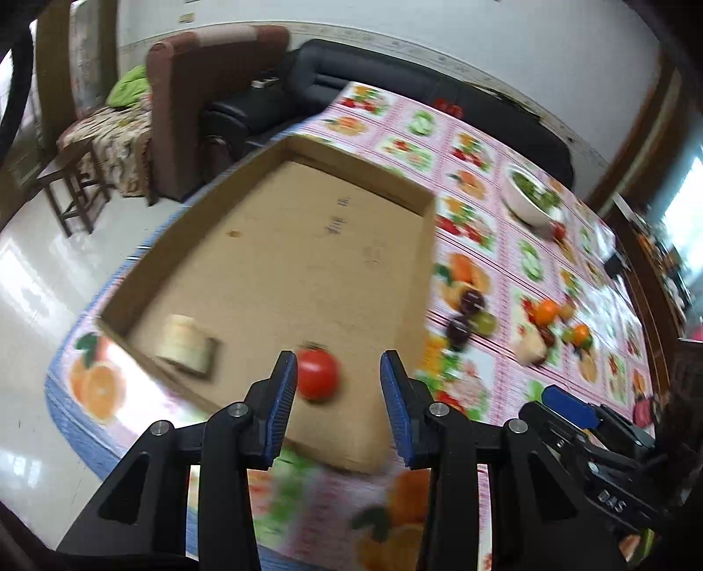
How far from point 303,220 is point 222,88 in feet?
4.367

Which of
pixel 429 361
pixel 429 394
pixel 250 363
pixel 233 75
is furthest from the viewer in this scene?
pixel 233 75

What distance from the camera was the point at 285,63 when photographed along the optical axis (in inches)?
47.01

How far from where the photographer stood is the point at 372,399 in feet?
0.606

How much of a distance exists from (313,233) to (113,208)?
1731 mm

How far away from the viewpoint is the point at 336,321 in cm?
21.3

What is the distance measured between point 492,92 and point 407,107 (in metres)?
1.294

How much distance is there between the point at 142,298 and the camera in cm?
17.2

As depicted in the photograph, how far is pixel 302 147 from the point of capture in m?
0.313

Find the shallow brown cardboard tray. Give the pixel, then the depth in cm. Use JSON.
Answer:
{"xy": [307, 245], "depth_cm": 25.0}

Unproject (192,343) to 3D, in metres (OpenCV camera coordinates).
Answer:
(-0.092, 0.035, 0.152)

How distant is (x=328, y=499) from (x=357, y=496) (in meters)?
0.020

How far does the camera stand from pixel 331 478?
0.147m

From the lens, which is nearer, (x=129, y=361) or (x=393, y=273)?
(x=129, y=361)

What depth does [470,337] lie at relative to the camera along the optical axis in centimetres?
22.0

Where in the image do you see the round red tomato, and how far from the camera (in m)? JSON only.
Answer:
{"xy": [317, 374], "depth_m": 0.159}

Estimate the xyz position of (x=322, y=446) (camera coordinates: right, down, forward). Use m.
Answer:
(-0.011, 0.105, 0.158)

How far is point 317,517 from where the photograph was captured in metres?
0.127

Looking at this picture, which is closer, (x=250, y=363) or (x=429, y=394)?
(x=429, y=394)
